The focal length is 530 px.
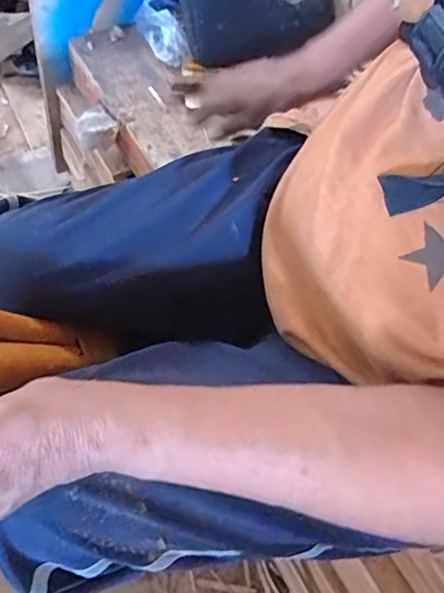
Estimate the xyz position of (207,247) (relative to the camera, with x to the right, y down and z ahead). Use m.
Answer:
(-0.011, -0.036, 0.385)

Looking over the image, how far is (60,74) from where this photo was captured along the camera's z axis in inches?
31.74

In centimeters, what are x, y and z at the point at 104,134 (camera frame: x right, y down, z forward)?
(-15.5, -21.3, 68.9)

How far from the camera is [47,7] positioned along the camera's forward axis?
27.17 inches

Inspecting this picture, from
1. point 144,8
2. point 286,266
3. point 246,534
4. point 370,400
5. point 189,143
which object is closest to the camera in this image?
point 370,400

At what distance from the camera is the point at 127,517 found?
0.299m

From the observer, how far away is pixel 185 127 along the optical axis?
0.690 meters

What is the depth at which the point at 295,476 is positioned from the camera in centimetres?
25.7

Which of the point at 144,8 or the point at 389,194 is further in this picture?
the point at 144,8

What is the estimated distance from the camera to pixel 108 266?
0.369 metres

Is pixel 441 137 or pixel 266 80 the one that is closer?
pixel 441 137

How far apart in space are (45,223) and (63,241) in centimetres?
1.9

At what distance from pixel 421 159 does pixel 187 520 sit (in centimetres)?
24.2

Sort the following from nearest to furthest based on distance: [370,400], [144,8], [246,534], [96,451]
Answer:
[96,451] → [370,400] → [246,534] → [144,8]

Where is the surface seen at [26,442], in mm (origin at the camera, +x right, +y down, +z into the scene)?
(-83, 62, 224)

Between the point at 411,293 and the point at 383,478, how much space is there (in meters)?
0.103

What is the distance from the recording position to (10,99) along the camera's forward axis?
1.122 metres

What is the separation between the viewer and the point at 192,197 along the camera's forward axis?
392 millimetres

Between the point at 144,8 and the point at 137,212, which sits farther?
the point at 144,8

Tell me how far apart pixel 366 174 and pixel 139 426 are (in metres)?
0.191

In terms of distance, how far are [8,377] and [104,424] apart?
0.354ft

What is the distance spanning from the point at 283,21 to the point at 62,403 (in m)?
0.690

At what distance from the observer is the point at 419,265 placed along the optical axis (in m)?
0.301
